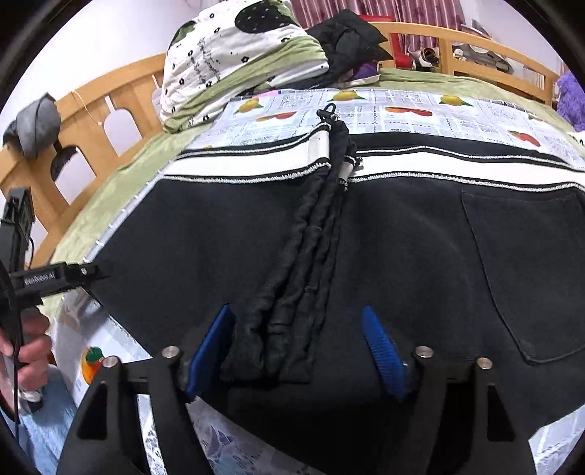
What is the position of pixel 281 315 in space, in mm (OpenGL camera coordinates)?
(-8, -34, -112)

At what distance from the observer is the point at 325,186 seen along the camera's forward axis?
0.16 metres

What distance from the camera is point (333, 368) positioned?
0.10 m

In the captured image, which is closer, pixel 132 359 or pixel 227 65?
pixel 132 359

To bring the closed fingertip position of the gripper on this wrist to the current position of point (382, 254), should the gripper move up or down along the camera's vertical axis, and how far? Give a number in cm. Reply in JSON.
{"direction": "up", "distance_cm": 3.3}

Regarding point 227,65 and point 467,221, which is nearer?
point 467,221

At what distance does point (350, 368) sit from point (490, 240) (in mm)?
127

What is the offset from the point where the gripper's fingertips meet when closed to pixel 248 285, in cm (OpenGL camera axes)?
(-3.3, 1.3, -1.4)

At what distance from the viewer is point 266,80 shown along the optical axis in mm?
491

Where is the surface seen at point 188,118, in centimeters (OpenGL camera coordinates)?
(-37.4, 45.0, -61.7)

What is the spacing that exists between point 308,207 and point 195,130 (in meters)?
0.65

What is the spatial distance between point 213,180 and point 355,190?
151 mm

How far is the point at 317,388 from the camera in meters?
0.09

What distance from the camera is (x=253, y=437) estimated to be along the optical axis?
0.08 meters

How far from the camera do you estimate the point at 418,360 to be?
0.208 ft

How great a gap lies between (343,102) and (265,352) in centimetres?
46.6

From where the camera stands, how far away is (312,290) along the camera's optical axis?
12.4cm

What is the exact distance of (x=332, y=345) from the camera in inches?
4.18

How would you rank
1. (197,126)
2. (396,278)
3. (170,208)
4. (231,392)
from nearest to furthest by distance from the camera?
(231,392)
(396,278)
(170,208)
(197,126)

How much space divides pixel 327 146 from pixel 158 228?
19.0cm

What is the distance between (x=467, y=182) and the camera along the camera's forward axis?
5.82 inches

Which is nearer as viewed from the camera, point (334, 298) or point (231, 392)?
point (231, 392)

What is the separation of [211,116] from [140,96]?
377 mm

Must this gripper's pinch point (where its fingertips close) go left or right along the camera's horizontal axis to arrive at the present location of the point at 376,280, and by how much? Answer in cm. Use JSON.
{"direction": "right", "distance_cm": 4.5}

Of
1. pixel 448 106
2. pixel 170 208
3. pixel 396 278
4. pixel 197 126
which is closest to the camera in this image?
pixel 396 278

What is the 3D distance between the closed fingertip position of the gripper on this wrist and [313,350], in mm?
29

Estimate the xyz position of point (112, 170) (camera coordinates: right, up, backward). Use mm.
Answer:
(-619, 267, -534)
